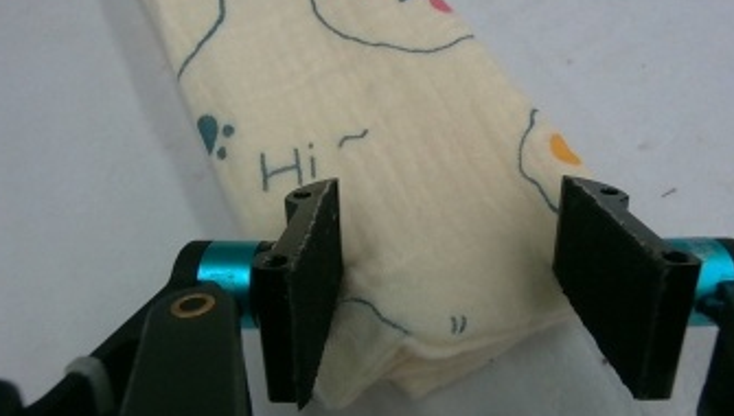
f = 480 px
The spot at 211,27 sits 0.147 meters from the camera.
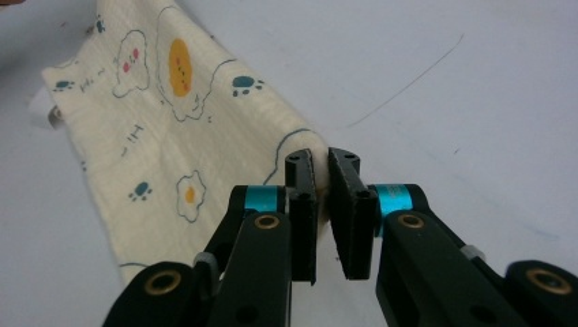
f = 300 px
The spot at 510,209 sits 0.153 meters from the camera.
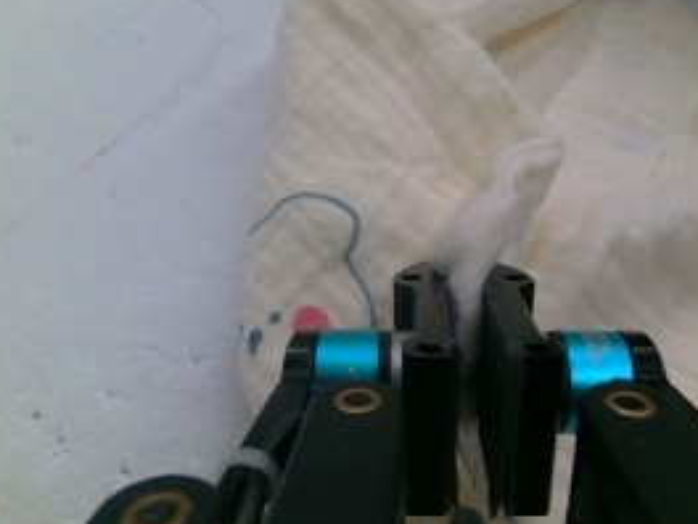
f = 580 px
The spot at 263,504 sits 0.062 meters from the camera.
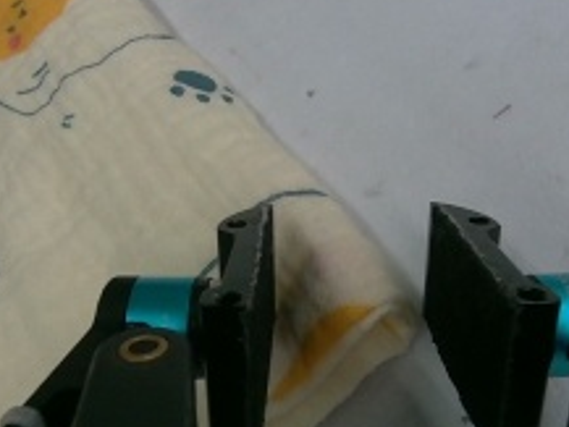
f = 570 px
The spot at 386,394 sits 0.103 meters from the camera.
